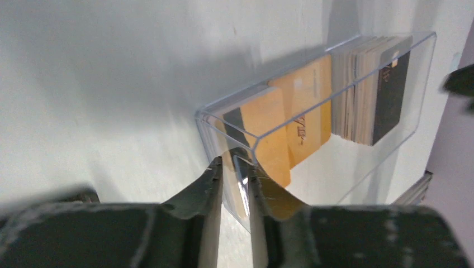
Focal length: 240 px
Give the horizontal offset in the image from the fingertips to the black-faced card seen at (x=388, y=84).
Measured left/right from the fingertips, the black-faced card seen at (x=388, y=84) sits 126mm to the right.
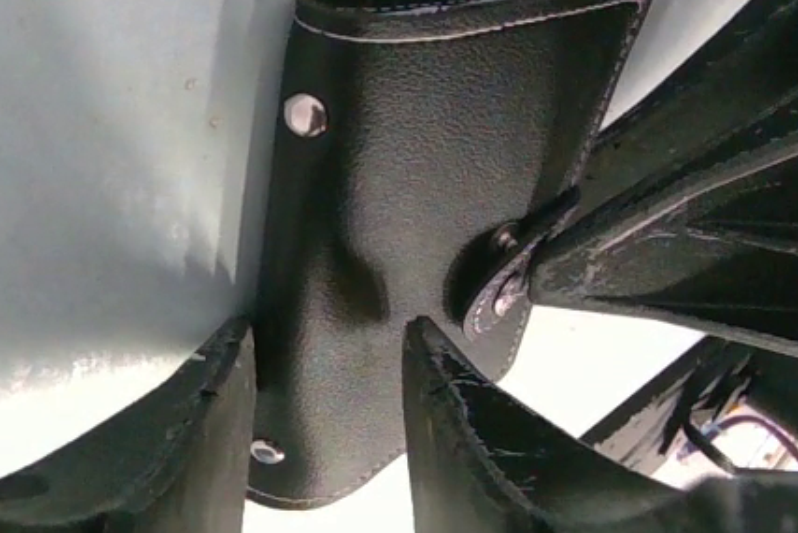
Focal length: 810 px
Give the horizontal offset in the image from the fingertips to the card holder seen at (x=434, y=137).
Measured left/right from the fingertips, the card holder seen at (x=434, y=137) sits 18mm to the right.
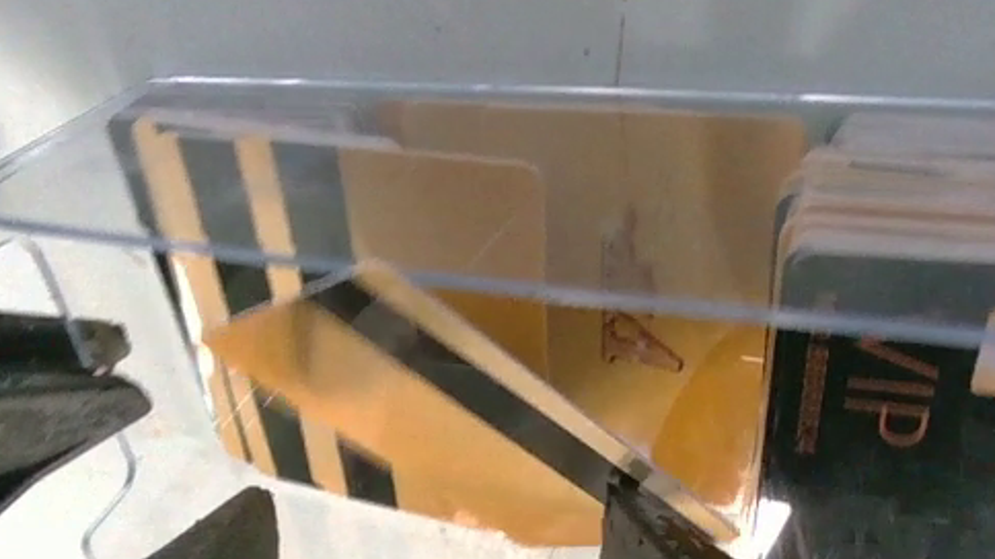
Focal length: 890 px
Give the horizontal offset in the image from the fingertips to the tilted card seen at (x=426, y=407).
Measured left/right from the fingertips, the tilted card seen at (x=426, y=407) sits 2mm to the left.
